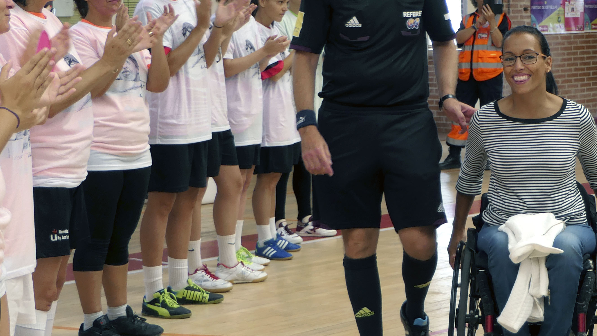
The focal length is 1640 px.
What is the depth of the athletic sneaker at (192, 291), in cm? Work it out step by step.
Edges: (174, 295), (222, 294)
Real size across the line of sight ≈ 22.8 cm
Apparent size = sqrt((222 - 174)^2 + (295 - 294)^2) = 48 px
Depth = focal length * real size / apparent size = 1640 * 22.8 / 48 = 779.0 cm
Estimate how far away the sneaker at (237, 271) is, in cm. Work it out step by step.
Edges: (217, 261), (265, 279)
Real size across the line of sight ≈ 26.1 cm
Apparent size = sqrt((265 - 217)^2 + (279 - 261)^2) = 51 px
Depth = focal length * real size / apparent size = 1640 * 26.1 / 51 = 839.3 cm
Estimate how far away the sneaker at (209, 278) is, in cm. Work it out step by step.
Edges: (194, 270), (228, 291)
Real size across the line of sight ≈ 19.4 cm
Apparent size = sqrt((228 - 194)^2 + (291 - 270)^2) = 40 px
Depth = focal length * real size / apparent size = 1640 * 19.4 / 40 = 795.4 cm
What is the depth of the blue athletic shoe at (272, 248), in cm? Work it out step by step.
Edges: (256, 245), (292, 257)
Real size across the line of sight ≈ 20.8 cm
Apparent size = sqrt((292 - 256)^2 + (257 - 245)^2) = 38 px
Depth = focal length * real size / apparent size = 1640 * 20.8 / 38 = 897.7 cm
